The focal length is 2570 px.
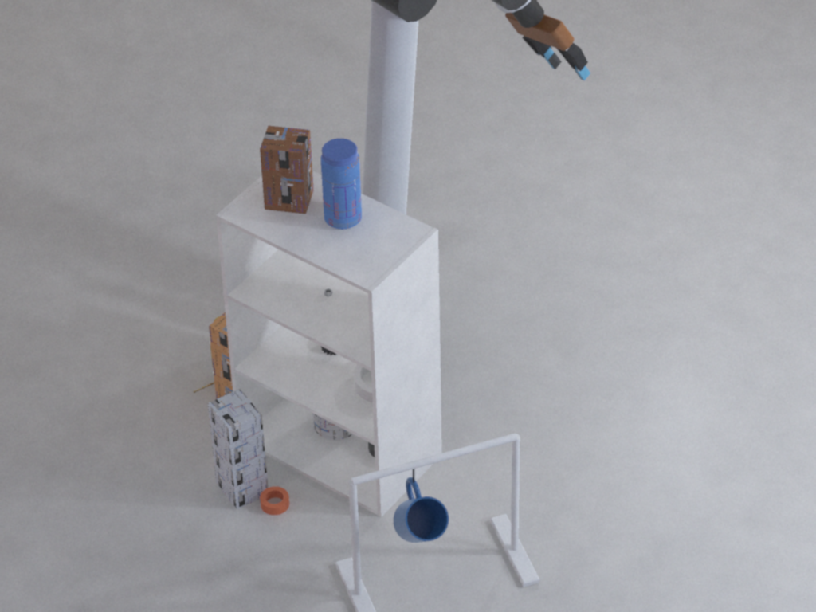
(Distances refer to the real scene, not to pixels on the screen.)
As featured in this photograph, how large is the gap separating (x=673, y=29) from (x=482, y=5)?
1.374 feet

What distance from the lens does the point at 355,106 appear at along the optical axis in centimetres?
533.2

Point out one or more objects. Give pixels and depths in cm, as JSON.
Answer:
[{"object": "box", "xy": [287, 169], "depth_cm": 420.9}, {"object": "mug", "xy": [420, 516], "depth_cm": 429.8}]

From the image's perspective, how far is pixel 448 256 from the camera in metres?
4.994

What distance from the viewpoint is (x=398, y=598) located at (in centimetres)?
437.2

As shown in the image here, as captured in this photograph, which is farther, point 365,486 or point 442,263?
point 442,263

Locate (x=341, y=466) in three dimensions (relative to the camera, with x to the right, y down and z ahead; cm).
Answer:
(-11.9, 28.7, 458.5)

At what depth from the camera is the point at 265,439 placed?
4.637 m

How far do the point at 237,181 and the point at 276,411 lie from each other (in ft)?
2.171

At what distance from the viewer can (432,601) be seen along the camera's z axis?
14.327 ft

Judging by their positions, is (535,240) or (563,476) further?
(535,240)

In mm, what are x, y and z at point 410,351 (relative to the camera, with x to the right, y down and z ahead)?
(5, 76, 4336)

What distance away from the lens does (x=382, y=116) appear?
443.7cm

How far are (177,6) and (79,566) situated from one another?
159.6 centimetres

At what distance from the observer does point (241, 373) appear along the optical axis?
14.799 feet

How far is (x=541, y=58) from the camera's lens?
5435 mm

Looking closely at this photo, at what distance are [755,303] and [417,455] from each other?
0.780 meters

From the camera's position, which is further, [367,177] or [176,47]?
[176,47]
